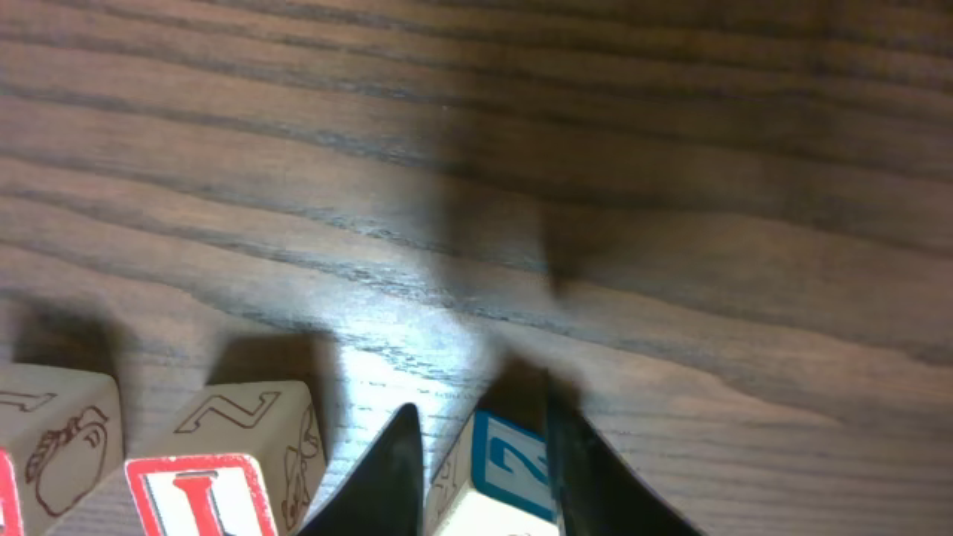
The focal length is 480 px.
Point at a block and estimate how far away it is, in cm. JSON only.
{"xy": [227, 474], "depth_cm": 9.9}
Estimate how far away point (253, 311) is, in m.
0.122
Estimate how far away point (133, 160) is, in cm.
11.3
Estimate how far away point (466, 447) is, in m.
0.113
